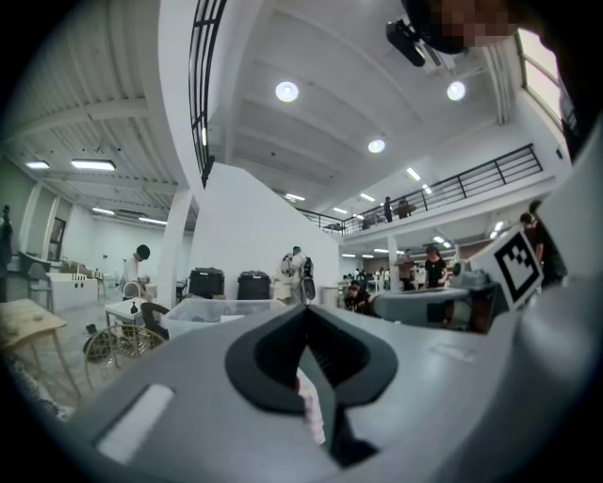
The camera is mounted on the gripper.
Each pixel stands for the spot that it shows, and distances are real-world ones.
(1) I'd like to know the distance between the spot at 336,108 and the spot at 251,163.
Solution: roughly 4.60 m
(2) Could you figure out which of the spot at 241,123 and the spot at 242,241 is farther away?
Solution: the spot at 241,123
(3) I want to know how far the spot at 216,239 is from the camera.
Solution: roughly 2.78 m
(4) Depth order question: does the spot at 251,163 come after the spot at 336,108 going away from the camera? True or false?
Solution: true
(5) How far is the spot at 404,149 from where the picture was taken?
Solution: roughly 4.85 m
